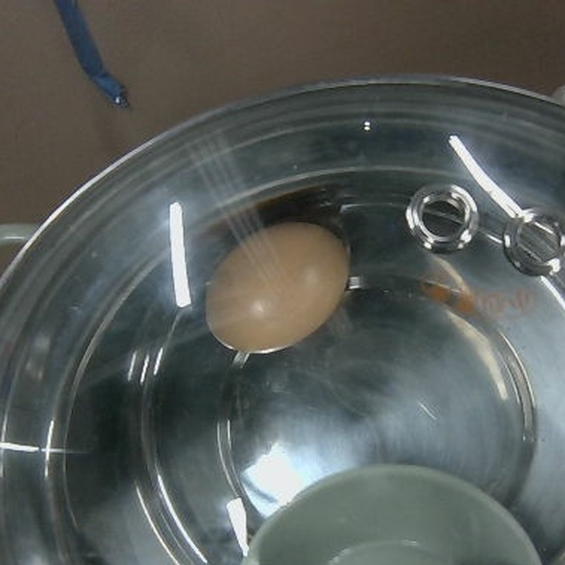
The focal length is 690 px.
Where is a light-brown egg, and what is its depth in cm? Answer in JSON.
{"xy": [278, 286], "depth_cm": 25.0}
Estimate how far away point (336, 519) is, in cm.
16.6
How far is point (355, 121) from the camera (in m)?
0.190
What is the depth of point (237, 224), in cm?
21.6
